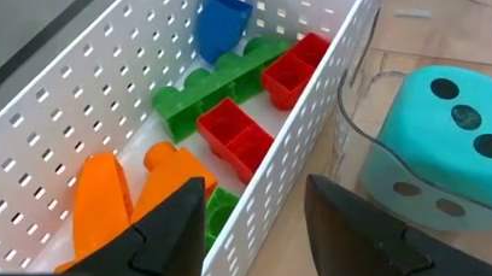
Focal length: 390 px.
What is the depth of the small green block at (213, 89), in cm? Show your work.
Physical size ≈ 12.8 cm
Edges: (163, 119), (290, 44)
Size in pixels = √((290 − 163)² + (119 − 44)²) = 147 px
Depth = focal length × physical size / size in pixels = 390 × 12.8 / 147 = 34.0 cm
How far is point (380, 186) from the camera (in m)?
0.263
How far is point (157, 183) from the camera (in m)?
0.272
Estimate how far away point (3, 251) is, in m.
0.246
